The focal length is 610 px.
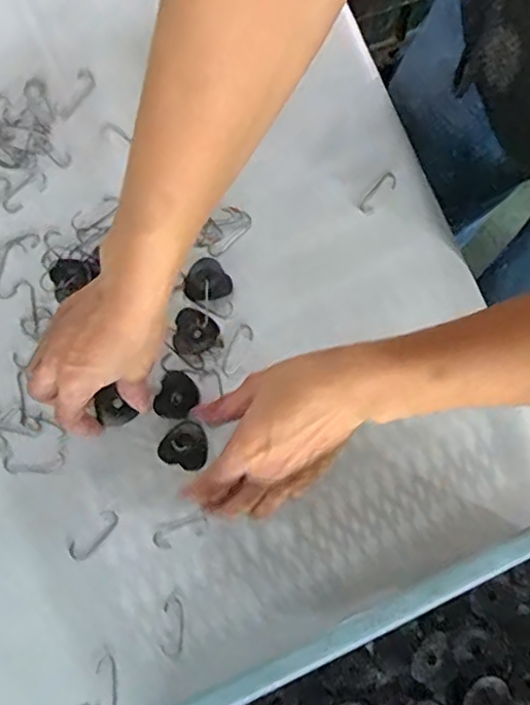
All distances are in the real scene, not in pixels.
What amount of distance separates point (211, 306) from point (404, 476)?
195 millimetres

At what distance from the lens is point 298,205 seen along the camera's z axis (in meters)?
0.510

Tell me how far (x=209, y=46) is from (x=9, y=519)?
1.129 feet

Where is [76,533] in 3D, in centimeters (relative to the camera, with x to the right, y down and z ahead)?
(-13.6, 13.2, 44.1)

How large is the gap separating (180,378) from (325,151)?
222 mm

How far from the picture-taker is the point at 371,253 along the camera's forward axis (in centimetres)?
50.0

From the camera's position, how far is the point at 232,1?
10.59 inches

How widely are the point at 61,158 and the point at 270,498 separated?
0.330m

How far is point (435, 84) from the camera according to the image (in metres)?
0.549

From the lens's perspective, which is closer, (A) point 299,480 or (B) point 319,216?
(A) point 299,480

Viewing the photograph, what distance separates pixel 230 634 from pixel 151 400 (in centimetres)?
17.8

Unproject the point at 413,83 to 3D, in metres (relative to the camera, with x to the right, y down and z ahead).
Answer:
(0.131, -0.236, 0.556)

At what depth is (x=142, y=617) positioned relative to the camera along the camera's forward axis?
43.0 cm

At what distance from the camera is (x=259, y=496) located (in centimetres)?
37.3

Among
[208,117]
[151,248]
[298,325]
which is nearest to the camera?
[208,117]

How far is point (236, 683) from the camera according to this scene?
0.313m

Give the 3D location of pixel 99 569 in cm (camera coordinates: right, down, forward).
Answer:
(-12.0, 15.8, 43.8)

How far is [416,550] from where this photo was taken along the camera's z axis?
437 millimetres

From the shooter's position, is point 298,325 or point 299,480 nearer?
point 299,480

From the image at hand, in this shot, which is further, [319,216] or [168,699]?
[319,216]

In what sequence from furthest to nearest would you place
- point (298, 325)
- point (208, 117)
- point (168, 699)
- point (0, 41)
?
point (0, 41) > point (298, 325) > point (168, 699) > point (208, 117)

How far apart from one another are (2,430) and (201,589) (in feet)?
0.622

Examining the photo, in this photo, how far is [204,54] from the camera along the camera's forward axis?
11.05 inches
